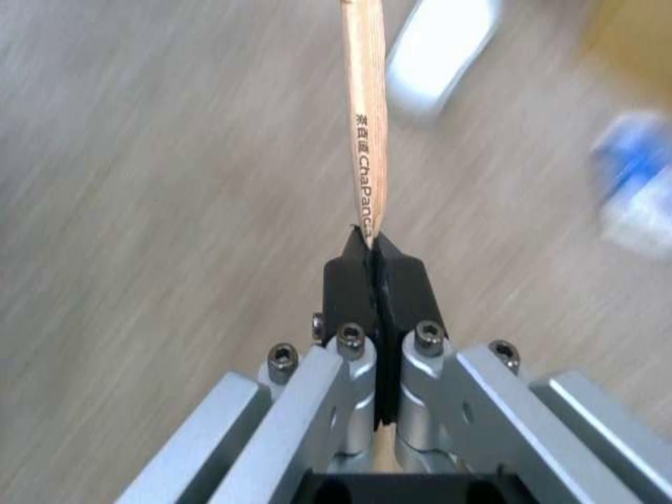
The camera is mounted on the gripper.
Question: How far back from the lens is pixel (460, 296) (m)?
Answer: 0.29

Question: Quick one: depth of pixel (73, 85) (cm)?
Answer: 31

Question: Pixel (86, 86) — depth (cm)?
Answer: 31

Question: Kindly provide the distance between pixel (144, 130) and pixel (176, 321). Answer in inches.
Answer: 6

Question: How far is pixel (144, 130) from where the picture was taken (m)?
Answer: 0.30

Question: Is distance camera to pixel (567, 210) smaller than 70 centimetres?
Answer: yes

